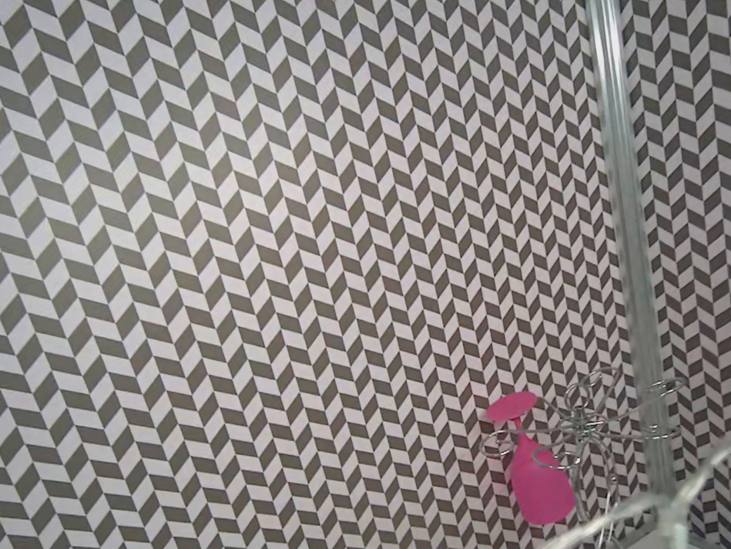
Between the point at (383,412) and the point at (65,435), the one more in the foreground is the point at (65,435).
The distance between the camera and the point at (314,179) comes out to twenty-five inches.
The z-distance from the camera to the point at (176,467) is twenty-three inches.
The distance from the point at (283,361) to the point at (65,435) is ten inches.
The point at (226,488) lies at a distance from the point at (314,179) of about fifteen inches.
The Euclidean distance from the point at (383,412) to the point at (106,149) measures seventeen inches.
